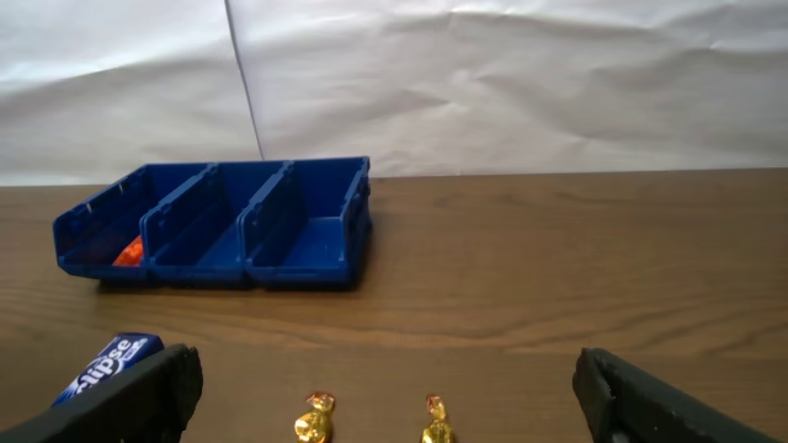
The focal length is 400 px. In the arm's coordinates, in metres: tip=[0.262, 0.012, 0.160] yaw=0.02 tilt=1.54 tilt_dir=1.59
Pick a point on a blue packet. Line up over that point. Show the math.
Blue packet: at (105, 367)
Where the gripper would land: below the image
Error right in the image ≈ -0.229 m
Error up in the image ≈ 0.131 m
Image right, in the arm's axes = (cos(yaw), sin(yaw)) = (cos(0.02), sin(0.02)) = (1.000, 0.020)
Image up, in the arm's axes = (-sin(yaw), cos(yaw)) = (-0.020, 1.000)
Move = error right × image right + error up × image up = -0.229 × (1.000, 0.020) + 0.131 × (-0.020, 1.000) = (-0.232, 0.126) m
Target = tip + move = (0.262, 0.012) + (-0.232, 0.126) = (0.030, 0.138) m
Distance to move = √((-0.232)² + 0.126²) = 0.264 m
Already lined up (within 0.02 m)? 0.264 ≥ 0.02, so no
